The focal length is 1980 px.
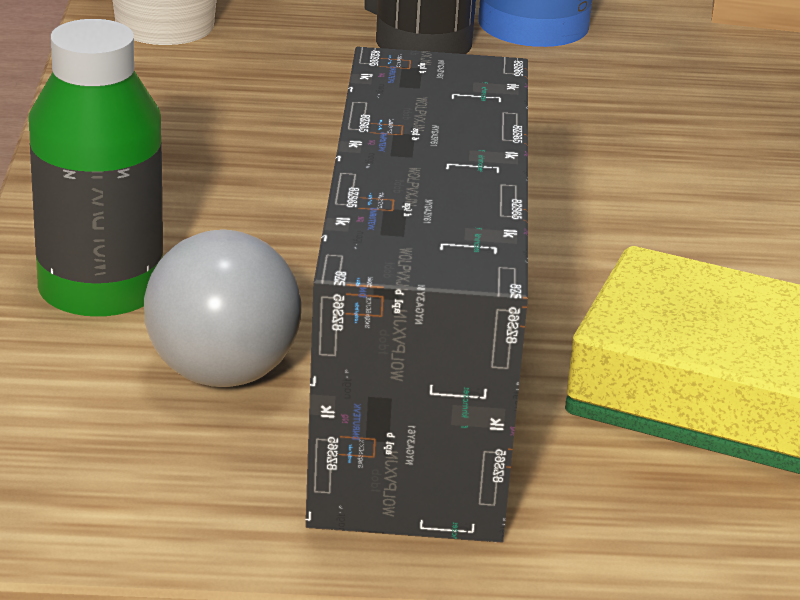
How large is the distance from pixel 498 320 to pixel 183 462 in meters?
0.14

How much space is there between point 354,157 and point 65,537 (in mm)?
159

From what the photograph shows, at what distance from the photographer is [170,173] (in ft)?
2.81

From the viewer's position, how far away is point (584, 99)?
36.99 inches

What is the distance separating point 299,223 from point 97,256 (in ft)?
0.36

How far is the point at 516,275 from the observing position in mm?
612

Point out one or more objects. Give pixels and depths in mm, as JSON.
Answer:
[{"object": "ball", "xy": [222, 308], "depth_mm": 686}, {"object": "bottle", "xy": [95, 173], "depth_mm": 725}]

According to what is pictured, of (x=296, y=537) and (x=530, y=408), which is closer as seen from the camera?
(x=296, y=537)

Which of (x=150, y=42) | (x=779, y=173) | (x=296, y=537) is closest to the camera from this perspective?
(x=296, y=537)

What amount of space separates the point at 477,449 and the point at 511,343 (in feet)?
0.14

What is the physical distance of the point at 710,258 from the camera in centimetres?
81.9

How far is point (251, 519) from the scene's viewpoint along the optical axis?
65.8 centimetres

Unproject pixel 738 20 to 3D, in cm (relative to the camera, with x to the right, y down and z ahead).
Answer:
(17.5, -14.4, 102.1)

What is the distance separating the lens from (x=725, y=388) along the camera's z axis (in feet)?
2.26

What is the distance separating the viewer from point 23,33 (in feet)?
8.20

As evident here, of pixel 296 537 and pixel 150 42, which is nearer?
pixel 296 537

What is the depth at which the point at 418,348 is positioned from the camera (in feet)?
2.02

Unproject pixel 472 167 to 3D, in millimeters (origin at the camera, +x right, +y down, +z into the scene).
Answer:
(25, -45, 671)
